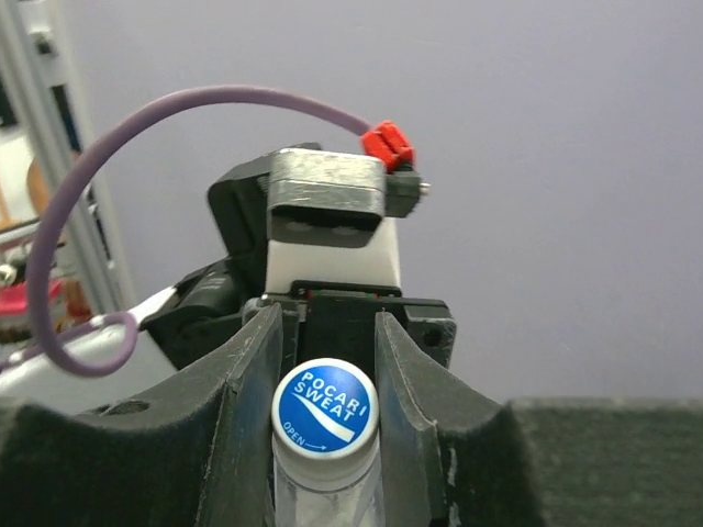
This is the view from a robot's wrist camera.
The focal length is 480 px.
Prompt: How far is the spot at pixel x=23, y=371 from me, looking through this camera?
(1) 8.1 in
(2) 14.2 in
(3) 2.6 in
(4) 4.6 in
Response: 2

Prompt: How far is the spot at pixel x=300, y=118 from me, looking through this camera?
(1) 11.0 in
(2) 47.3 in
(3) 22.8 in
(4) 5.3 in
Response: 3

Prompt: How far is the spot at pixel x=677, y=127 from me, looking through this camera?
(1) 43.2 in
(2) 22.3 in
Response: 2

Prompt: How far is the spot at pixel x=199, y=244 from me, looking through this camera?
(1) 16.3 in
(2) 25.8 in
(3) 10.3 in
Response: 2

Prompt: How far is the spot at pixel x=554, y=269 from me, looking through this camera?
(1) 17.7 in
(2) 25.5 in
Response: 2

